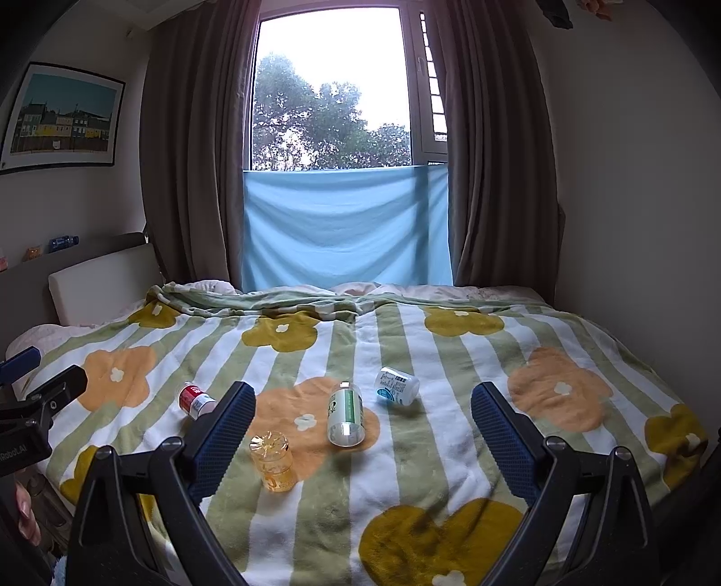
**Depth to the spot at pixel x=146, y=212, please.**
It's 1072 mm away.

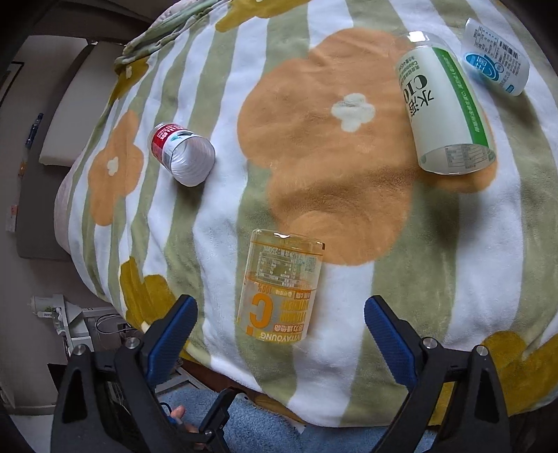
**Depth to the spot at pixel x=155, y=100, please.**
It's 362 mm away.

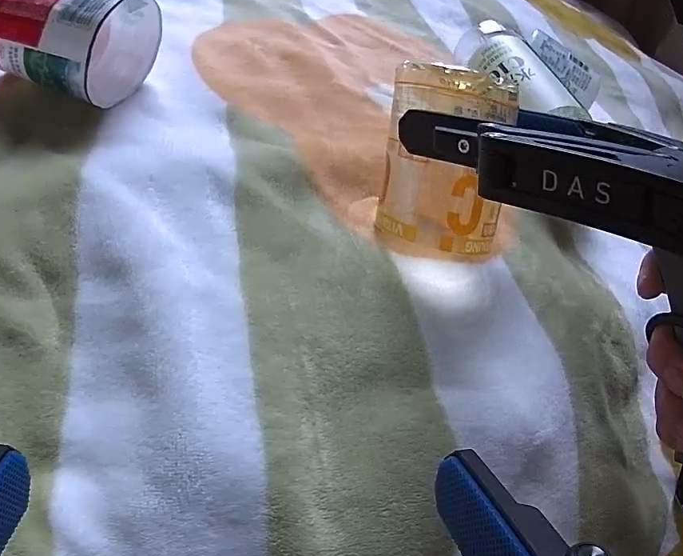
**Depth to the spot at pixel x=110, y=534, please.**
It's 119 mm away.

